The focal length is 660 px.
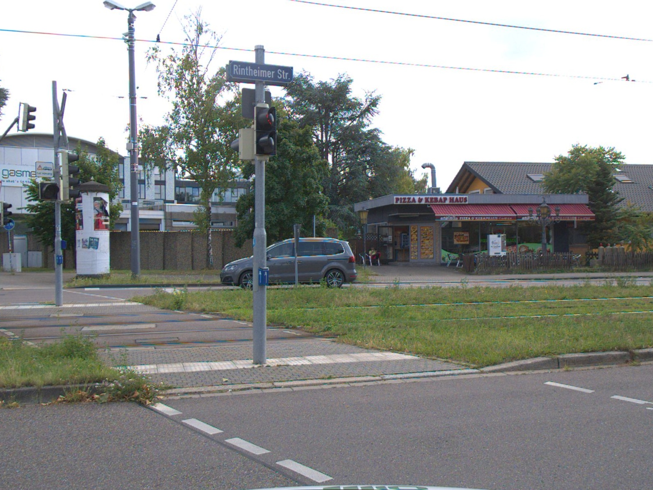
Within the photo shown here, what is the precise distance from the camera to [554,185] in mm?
41193

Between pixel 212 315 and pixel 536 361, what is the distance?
7834 millimetres

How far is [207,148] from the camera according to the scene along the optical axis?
35.2m

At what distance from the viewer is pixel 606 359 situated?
7.92m

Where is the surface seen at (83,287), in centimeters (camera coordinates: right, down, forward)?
(-912, 151, 2491)

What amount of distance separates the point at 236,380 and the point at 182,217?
56.7 m

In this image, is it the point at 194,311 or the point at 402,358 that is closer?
the point at 402,358

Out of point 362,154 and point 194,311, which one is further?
point 362,154

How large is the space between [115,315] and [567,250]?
1243 inches

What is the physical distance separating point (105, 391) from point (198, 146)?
31037mm

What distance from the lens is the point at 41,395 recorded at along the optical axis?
20.3 feet

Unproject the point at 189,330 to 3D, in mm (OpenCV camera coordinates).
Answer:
(-2378, 1414, 11532)

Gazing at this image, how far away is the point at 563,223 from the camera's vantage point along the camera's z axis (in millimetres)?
39481

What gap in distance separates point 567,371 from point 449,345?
1697 mm

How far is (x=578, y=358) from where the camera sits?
7.80 m

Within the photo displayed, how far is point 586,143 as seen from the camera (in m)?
39.9

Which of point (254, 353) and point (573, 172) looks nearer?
point (254, 353)

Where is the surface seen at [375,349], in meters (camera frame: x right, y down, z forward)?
(0.67, 1.36, 8.99)

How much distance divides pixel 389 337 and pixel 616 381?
3284 millimetres

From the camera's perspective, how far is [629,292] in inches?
718

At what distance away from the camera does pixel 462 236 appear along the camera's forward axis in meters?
38.5

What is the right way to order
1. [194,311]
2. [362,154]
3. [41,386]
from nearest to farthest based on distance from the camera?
1. [41,386]
2. [194,311]
3. [362,154]

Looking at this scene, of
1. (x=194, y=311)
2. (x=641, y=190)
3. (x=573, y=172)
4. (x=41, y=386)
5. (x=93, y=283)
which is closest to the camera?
(x=41, y=386)
